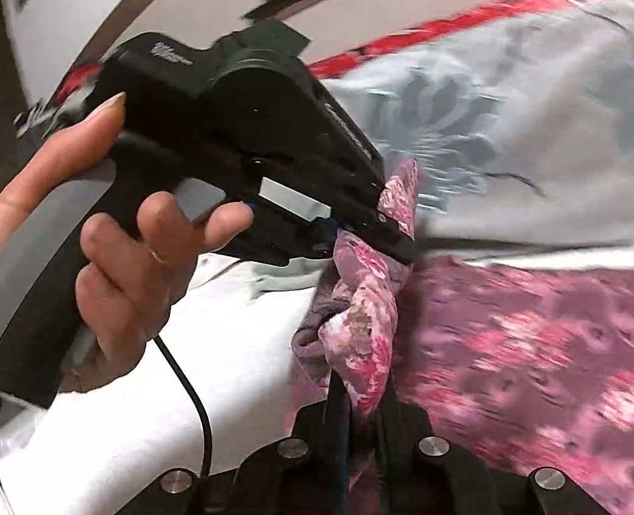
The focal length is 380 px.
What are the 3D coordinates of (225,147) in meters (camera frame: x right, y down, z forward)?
(-0.030, -0.036, 0.118)

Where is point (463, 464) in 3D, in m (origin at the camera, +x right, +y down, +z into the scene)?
(0.029, 0.043, 0.066)

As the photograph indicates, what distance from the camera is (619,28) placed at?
0.237m

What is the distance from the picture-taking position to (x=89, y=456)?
308 mm

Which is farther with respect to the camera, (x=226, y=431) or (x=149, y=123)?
(x=226, y=431)

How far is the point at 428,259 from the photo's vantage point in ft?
1.191

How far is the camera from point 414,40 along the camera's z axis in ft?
1.365

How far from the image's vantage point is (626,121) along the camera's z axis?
0.819ft

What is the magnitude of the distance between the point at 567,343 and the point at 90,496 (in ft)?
1.390

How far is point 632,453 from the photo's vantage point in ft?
0.415

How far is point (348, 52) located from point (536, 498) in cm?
56.0

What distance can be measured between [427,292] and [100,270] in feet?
0.931

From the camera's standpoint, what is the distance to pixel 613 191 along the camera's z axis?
10.70 inches

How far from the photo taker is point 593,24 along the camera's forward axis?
254 mm

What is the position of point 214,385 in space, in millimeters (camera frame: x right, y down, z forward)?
(-105, 128, 358)

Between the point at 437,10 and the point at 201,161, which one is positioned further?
the point at 437,10

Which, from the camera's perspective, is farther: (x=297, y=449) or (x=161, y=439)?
(x=161, y=439)

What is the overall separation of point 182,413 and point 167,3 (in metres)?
1.068

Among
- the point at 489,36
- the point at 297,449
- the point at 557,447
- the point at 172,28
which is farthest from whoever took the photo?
the point at 172,28

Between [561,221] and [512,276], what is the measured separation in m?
0.082

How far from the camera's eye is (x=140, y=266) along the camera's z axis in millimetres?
91

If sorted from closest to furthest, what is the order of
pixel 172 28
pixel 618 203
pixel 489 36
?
1. pixel 618 203
2. pixel 489 36
3. pixel 172 28

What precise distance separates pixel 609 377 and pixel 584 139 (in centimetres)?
22.4
